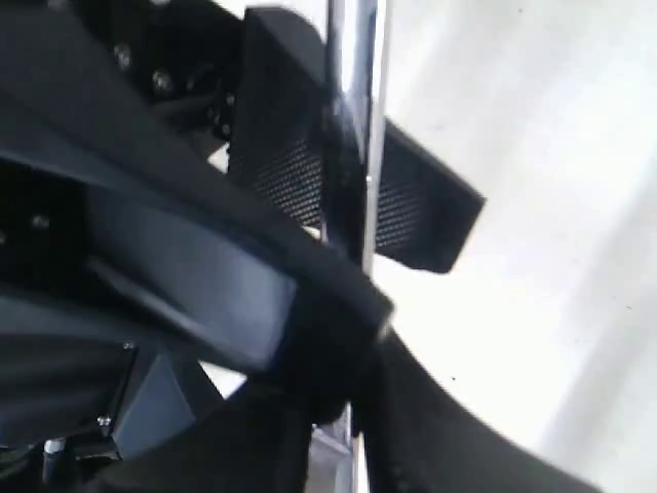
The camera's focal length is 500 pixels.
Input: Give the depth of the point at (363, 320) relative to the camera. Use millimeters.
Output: 74 millimeters
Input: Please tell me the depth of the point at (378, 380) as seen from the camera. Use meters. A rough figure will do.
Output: 0.09 meters
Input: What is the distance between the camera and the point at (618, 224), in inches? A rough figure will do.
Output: 7 inches
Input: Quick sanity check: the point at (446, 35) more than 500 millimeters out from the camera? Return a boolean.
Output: False
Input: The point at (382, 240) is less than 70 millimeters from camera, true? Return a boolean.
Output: False
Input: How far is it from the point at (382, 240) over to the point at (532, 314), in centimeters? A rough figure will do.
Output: 11 centimeters
